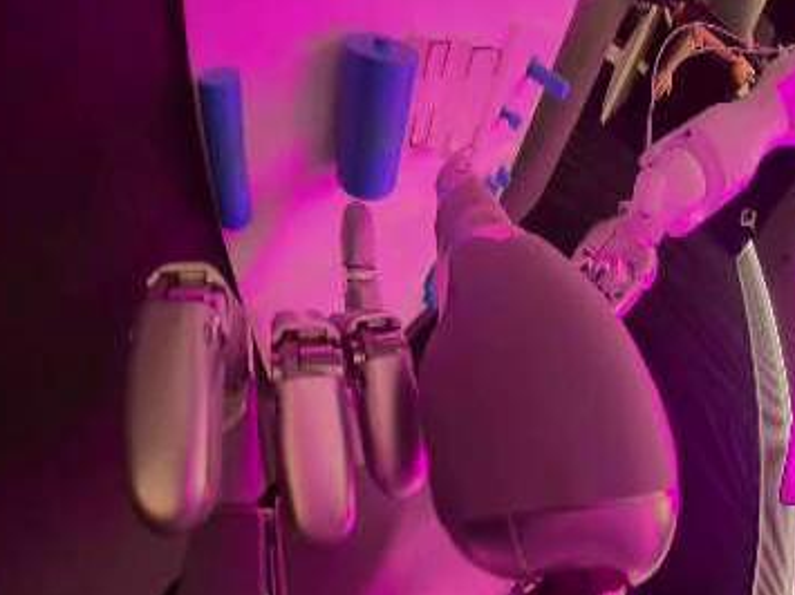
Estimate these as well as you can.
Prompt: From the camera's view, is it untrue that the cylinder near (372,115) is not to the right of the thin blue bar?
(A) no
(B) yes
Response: (B)

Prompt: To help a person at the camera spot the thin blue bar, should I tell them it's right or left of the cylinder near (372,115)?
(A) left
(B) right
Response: (A)

